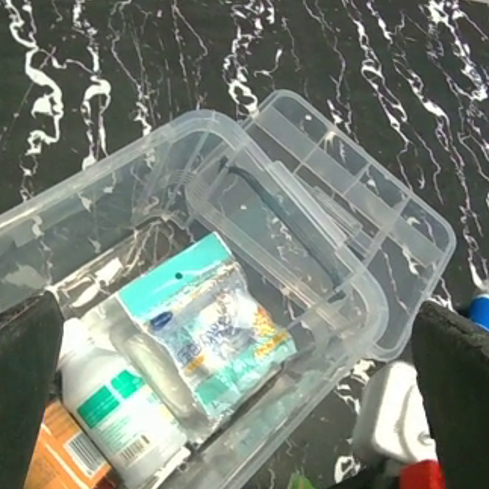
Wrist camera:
Please say whether the orange-brown bottle at (71, 480) lies to the right of the robot's hand.
[1] Yes
[2] No
2
Tell me the distance between the camera and the white bottle at (127, 423).
[1] 0.326 metres
[2] 1.200 metres
[3] 0.625 metres
[4] 2.303 metres
1
need to line the fingers up with the white bottle at (127, 423), which way, left or right?
[1] right
[2] left
2
If the end effector travels 0.27 metres straight along where it's pointed, does it stop short of the teal packet at (193, 303)?
[1] Yes
[2] No
2
By how much should the gripper move forward to bring its tips level with the orange-brown bottle at (71, 480), in metres?
0.018 metres
